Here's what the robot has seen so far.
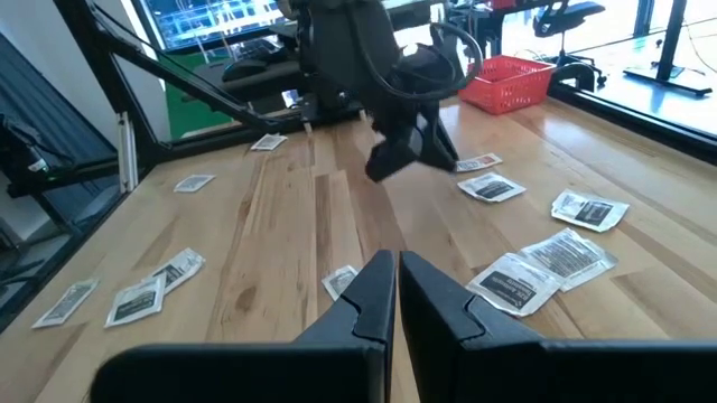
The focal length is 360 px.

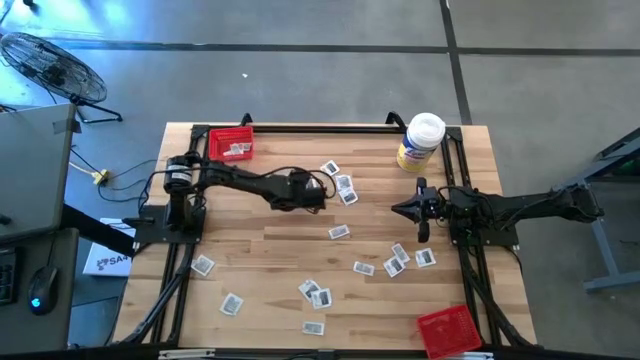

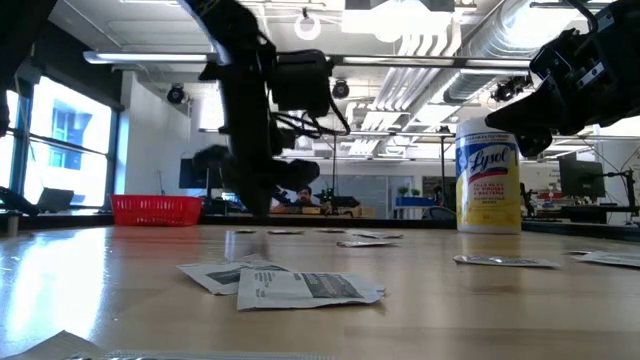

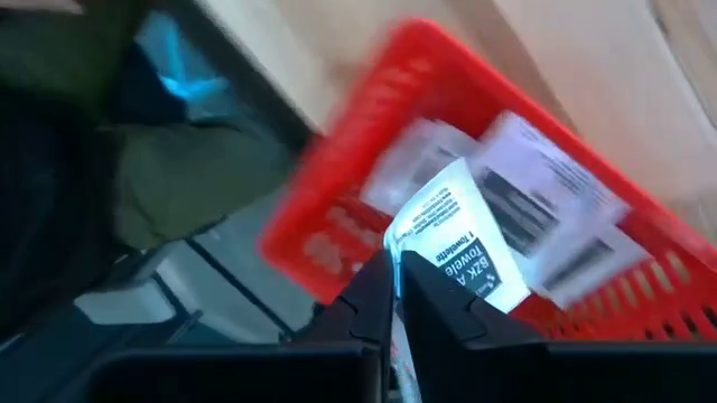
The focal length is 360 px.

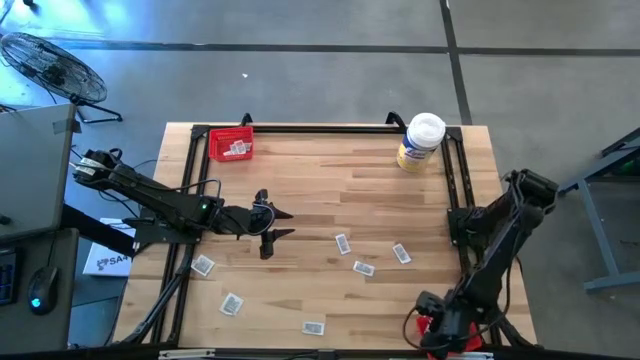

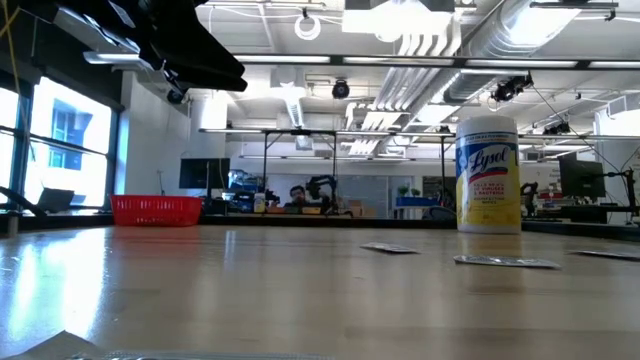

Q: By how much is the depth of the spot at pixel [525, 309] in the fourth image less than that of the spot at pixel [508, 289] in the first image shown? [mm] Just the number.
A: 97
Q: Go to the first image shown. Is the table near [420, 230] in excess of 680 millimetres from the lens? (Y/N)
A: N
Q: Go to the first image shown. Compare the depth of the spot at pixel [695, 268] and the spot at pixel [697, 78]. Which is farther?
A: spot at pixel [697, 78]
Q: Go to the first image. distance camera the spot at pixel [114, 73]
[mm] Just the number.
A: 610
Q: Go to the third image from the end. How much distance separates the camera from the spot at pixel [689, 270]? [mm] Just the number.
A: 137
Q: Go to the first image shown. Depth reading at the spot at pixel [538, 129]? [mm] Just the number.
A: 507
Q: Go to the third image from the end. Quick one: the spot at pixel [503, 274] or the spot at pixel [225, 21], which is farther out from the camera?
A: spot at pixel [225, 21]
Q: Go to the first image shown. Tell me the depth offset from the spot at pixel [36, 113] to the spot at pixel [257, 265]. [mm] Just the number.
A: -1870
